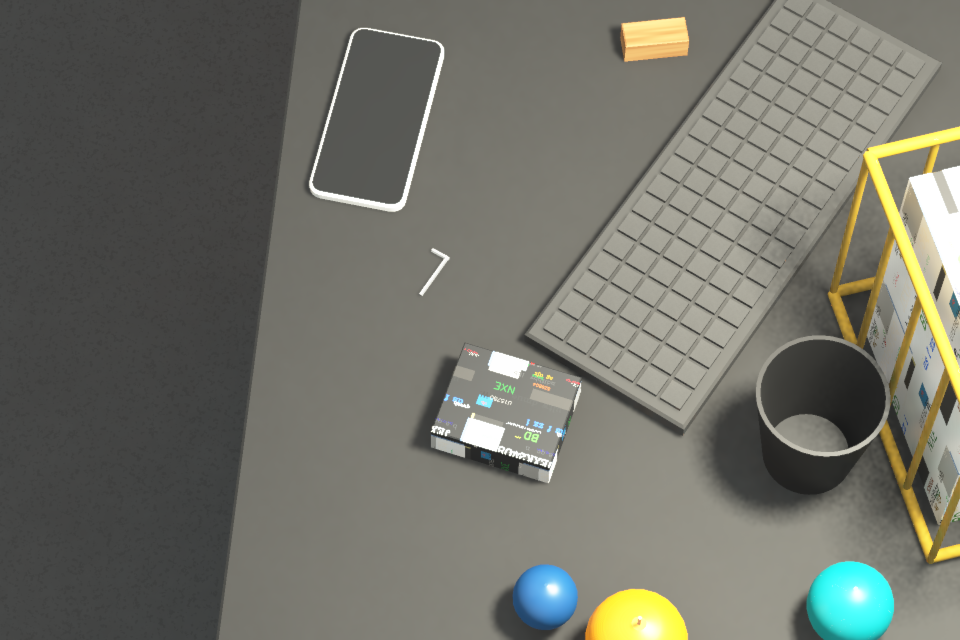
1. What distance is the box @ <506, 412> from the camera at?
185 centimeters
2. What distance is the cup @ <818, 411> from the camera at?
187 centimeters
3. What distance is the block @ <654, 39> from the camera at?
199 centimeters
